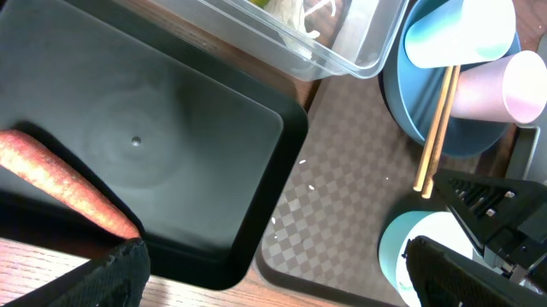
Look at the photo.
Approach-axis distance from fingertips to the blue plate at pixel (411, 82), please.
~28.1 cm
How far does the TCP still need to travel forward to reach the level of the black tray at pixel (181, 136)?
~17.2 cm
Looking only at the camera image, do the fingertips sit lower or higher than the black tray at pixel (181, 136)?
lower
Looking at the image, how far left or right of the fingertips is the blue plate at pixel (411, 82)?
right by 17.1 cm
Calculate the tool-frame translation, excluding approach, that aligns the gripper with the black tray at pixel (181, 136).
left by 8.8 cm, down by 2.8 cm
